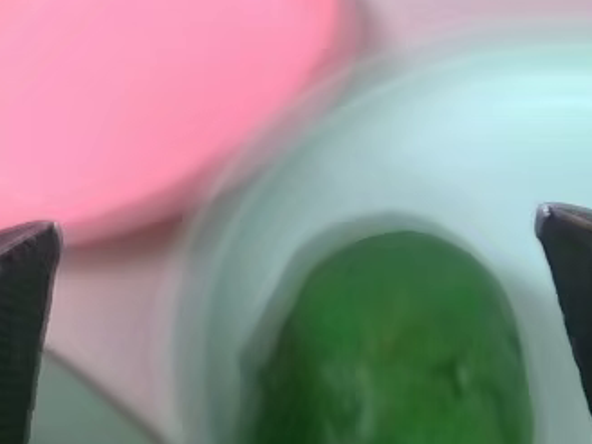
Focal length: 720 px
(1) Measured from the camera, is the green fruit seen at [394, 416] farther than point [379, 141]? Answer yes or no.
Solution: No
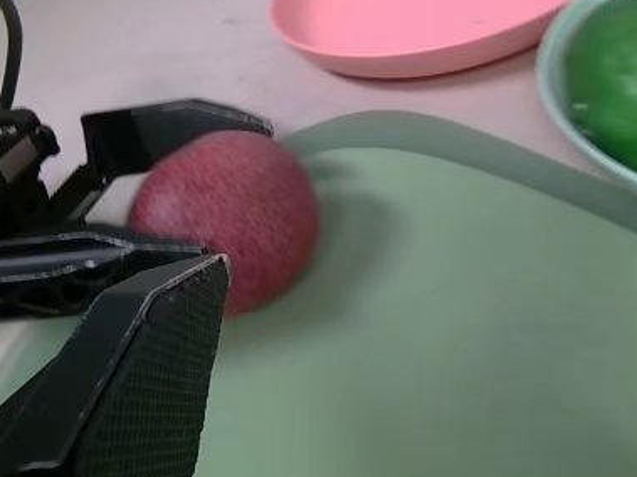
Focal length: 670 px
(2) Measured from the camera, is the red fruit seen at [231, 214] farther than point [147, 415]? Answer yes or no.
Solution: Yes
